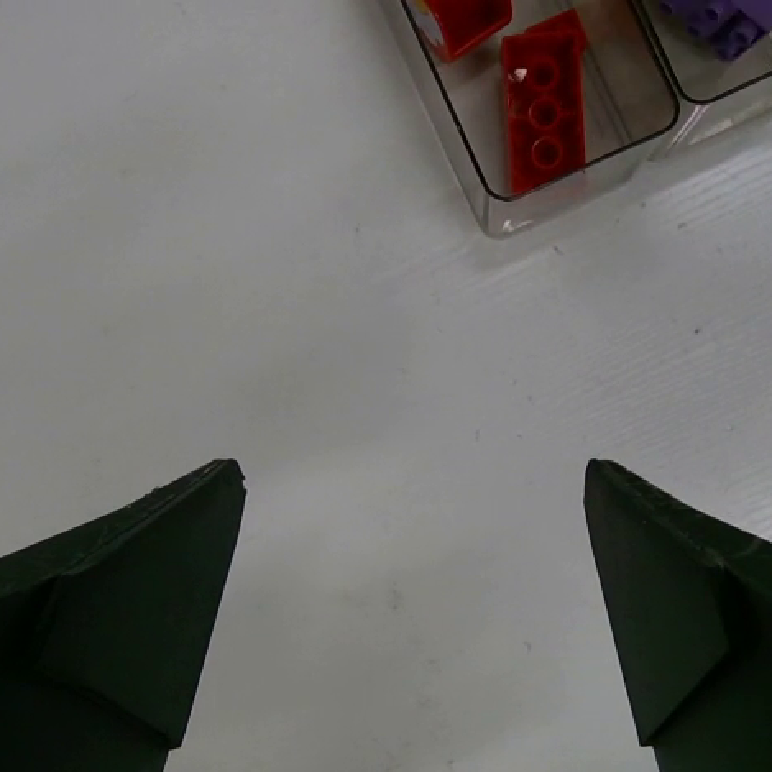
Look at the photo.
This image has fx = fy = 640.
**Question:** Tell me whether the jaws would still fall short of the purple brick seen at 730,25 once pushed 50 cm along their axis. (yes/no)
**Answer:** No.

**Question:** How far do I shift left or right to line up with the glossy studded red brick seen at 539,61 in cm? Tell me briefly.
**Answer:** 5 cm right or so.

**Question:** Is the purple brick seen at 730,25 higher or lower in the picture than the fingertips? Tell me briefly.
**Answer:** The purple brick seen at 730,25 is higher in the picture.

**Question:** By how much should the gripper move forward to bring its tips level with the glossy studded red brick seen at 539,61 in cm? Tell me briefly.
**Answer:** Still 20 cm.

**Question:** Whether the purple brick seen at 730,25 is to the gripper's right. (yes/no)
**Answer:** Yes.

